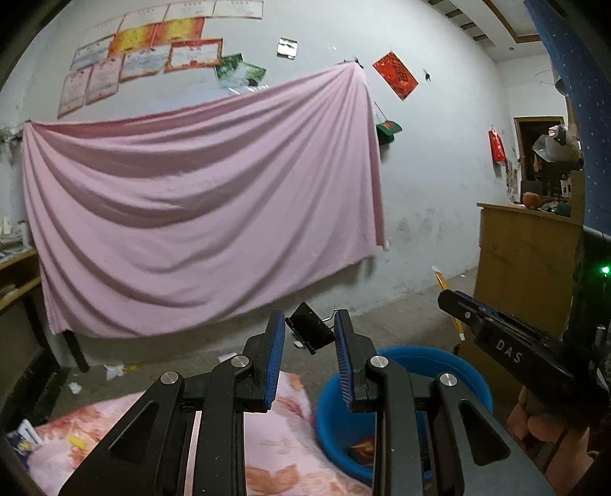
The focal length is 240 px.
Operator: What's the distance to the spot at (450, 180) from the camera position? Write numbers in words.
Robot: One hundred fifty centimetres
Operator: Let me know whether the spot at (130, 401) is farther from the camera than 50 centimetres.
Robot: No
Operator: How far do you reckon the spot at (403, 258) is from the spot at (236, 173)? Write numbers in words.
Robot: One hundred twelve centimetres
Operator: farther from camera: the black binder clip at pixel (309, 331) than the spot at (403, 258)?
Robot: No
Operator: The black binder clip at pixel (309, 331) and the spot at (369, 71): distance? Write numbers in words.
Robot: One hundred fifty-seven centimetres
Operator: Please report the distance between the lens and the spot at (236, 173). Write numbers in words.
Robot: Ninety centimetres
